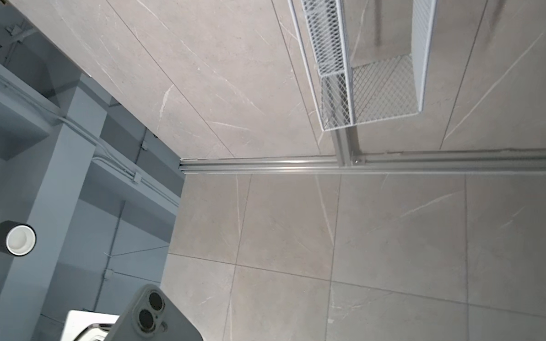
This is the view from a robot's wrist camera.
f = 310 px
### How big is the depth gap between the spot at pixel (533, 233) and the spot at pixel (128, 2)?
23.5cm

### Quick one: depth of the spot at pixel (47, 167)?
180.3cm

### Depth to the spot at pixel (162, 29), please.
53.4cm

### Estimate the distance from the camera to the spot at pixel (380, 325).
71.2cm

